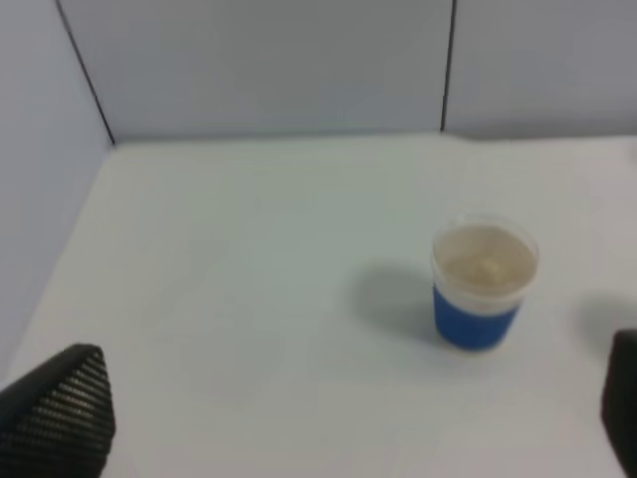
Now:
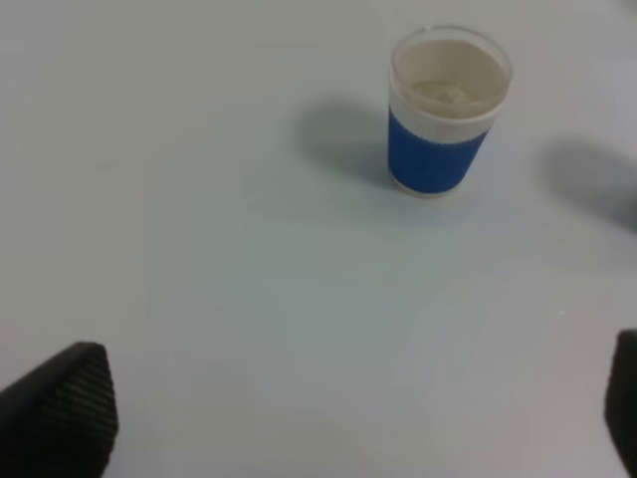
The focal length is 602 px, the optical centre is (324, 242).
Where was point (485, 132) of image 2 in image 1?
[517, 306]
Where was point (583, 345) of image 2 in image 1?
out of view
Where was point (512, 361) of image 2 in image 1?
out of view
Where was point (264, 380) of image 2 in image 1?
out of view
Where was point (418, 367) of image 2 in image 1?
out of view
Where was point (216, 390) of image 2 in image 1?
out of view
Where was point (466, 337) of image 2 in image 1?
out of view
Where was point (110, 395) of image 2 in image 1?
on the gripper
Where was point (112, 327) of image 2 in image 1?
out of view
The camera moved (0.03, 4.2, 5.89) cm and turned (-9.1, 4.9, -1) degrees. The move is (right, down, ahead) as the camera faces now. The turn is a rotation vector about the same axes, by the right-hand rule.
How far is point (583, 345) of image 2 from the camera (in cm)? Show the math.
Same point in image 1: out of view, so can't triangulate
Depth ≈ 36.1 cm
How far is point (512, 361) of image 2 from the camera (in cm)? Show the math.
Same point in image 1: out of view, so can't triangulate
Depth ≈ 35.4 cm
